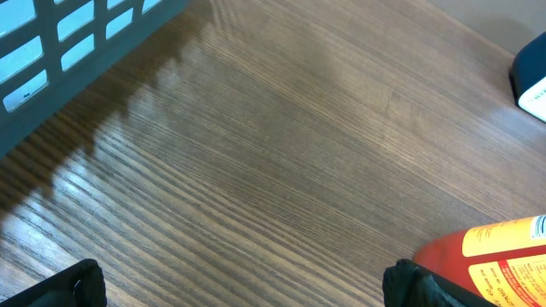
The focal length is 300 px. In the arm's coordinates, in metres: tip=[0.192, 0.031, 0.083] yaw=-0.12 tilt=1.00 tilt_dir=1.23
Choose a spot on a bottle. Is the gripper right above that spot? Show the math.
Bottle: at (488, 257)
Where the gripper would land: (193, 302)
Gap right in the picture ≈ 0.166 m
Gap up in the picture ≈ 0.025 m
Picture right, in the arm's axes = (cos(yaw), sin(yaw)) = (cos(-0.12), sin(-0.12)) = (0.993, -0.120)
Picture up, in the arm's axes = (-sin(yaw), cos(yaw)) = (0.120, 0.993)
Move = gap right × picture right + gap up × picture up = 0.166 × (0.993, -0.120) + 0.025 × (0.120, 0.993) = (0.168, 0.005) m
Target = tip + move = (0.192, 0.031) + (0.168, 0.005) = (0.360, 0.036) m
Distance to move = √(0.168² + 0.005²) = 0.168 m
Lined up (within 0.02 m)? 0.168 ≥ 0.02, so no
